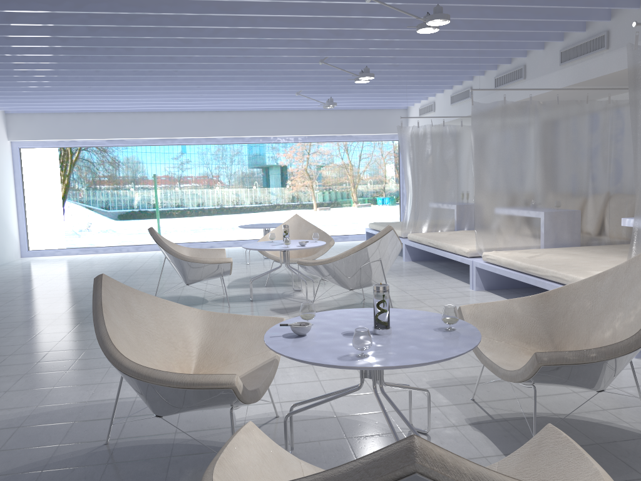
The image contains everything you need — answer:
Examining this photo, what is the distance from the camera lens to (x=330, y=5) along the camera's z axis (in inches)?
176

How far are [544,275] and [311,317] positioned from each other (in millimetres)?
2729

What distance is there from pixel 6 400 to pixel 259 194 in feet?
29.8

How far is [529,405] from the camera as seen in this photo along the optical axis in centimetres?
271

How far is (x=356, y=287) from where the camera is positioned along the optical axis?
4.68 meters

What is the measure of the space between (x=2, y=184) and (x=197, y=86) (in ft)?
12.8

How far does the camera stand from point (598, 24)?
16.6ft

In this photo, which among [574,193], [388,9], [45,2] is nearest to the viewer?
[45,2]

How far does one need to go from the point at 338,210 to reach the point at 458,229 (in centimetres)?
464

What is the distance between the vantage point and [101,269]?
7.88 meters

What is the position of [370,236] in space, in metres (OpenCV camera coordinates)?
(0.89, -0.07, 9.86)

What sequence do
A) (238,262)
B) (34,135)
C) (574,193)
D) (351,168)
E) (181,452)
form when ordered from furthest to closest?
(351,168), (34,135), (238,262), (574,193), (181,452)

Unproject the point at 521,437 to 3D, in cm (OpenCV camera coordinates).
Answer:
(86, 84, 238)

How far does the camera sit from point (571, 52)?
5.43 m

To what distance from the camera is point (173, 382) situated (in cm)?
189

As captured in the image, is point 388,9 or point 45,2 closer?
point 45,2

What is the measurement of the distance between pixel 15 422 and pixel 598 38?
211 inches

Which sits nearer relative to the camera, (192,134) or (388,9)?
(388,9)

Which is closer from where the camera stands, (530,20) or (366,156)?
(530,20)

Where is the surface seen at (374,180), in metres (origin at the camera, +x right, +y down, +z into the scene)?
(1.20, -1.32, 12.26)

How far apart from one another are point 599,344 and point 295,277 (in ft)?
14.7

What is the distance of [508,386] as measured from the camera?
2.97 metres

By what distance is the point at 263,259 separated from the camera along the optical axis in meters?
8.39
